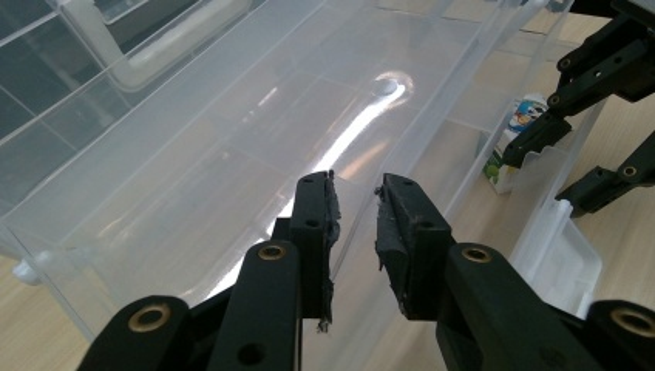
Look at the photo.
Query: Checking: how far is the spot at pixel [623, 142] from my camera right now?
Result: 11.8 inches
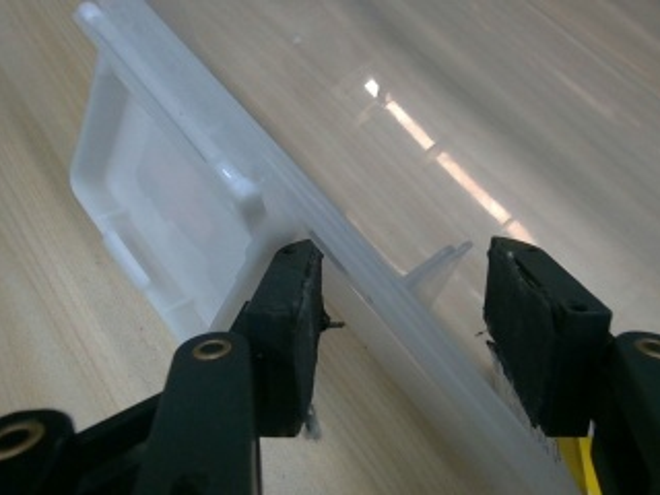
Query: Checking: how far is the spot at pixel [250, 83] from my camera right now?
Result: 8.4 inches
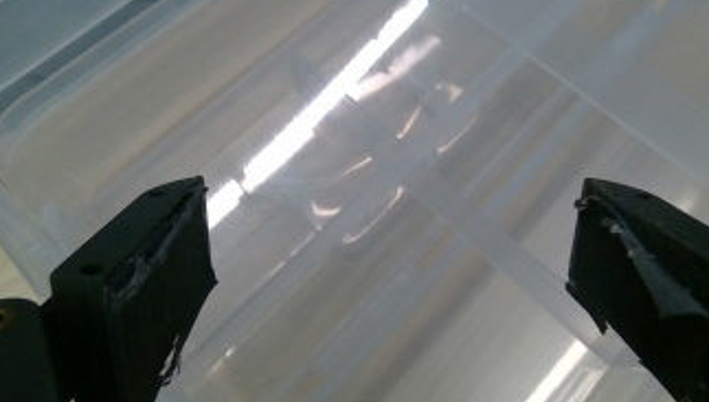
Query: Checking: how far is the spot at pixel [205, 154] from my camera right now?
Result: 11.9 inches
